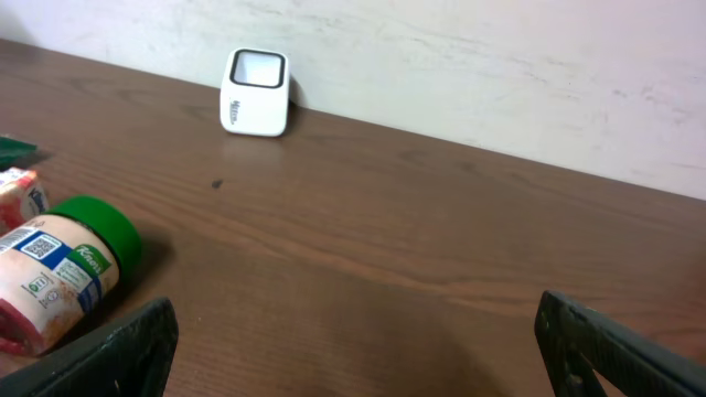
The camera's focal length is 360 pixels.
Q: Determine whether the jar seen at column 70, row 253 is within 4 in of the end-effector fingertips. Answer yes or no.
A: no
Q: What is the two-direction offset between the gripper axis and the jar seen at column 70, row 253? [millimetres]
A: 168 left, 47 down
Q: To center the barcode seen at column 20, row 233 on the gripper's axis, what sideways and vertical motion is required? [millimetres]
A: 194 left, 35 down
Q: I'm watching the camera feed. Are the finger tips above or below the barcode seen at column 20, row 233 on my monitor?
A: below
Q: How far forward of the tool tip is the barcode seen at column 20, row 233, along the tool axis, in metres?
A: 0.107
